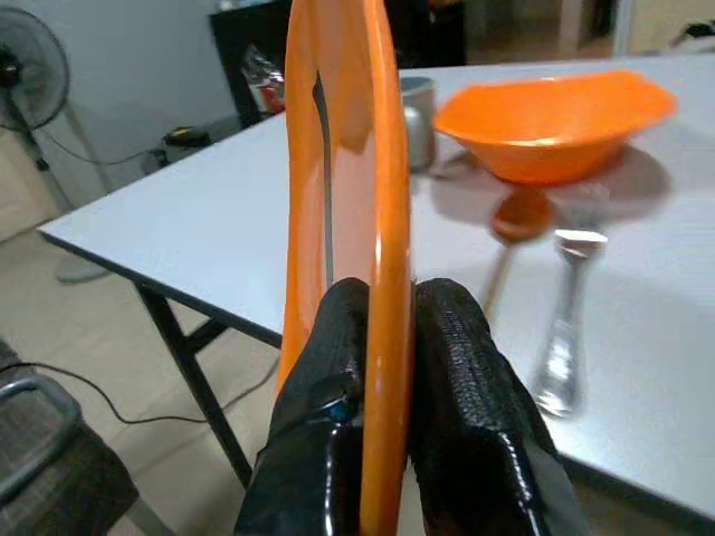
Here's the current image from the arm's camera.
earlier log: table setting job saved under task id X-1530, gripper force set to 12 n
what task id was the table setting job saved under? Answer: it was saved under task id X-1530.
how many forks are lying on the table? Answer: just one
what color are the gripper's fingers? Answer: shiny black
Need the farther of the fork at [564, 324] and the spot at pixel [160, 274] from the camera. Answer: The spot at pixel [160, 274].
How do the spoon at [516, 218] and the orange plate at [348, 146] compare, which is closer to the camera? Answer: The orange plate.
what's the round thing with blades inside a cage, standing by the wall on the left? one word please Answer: fan
